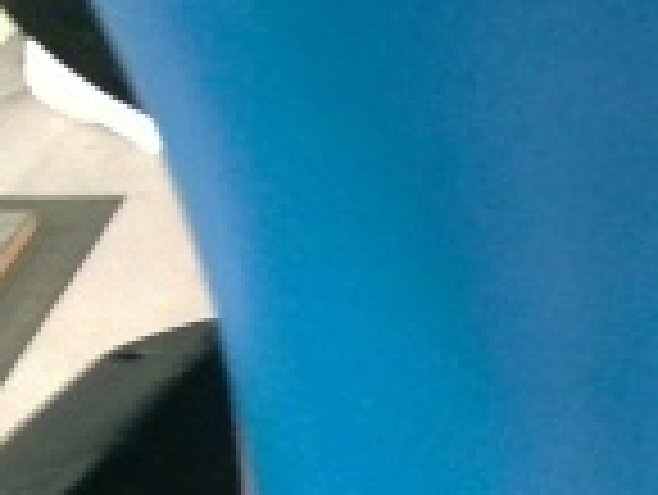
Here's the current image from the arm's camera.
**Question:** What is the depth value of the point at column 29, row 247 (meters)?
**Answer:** 1.69 m.

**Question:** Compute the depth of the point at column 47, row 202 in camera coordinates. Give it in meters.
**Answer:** 1.81 m.

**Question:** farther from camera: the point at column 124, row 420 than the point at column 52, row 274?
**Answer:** No.

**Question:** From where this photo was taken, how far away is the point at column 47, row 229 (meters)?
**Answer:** 1.74 m.

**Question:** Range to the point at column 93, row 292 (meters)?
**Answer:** 1.56 m.

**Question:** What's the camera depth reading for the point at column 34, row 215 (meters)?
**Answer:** 1.78 m.

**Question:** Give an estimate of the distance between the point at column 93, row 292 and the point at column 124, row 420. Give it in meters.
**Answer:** 1.52 m.

